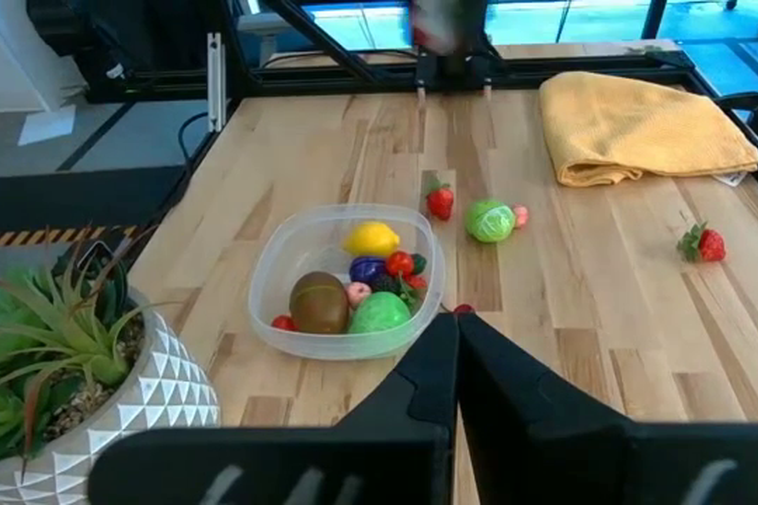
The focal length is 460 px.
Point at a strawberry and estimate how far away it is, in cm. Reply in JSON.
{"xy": [438, 201], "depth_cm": 50.9}
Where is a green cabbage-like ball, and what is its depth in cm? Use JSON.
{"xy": [490, 222], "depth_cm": 46.4}
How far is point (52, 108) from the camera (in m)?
2.485
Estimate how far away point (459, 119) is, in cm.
67.3
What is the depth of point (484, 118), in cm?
67.2
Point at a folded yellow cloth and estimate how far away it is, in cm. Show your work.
Pixel: (646, 126)
Endpoints: (544, 130), (738, 126)
Size in the image = √((738 - 544)² + (130 - 126)²) = 194 px
Physical size ≈ 24.0 cm
Distance from the camera = focal length · physical size / size in the image = 460 · 24.0 / 194 = 56.9 cm
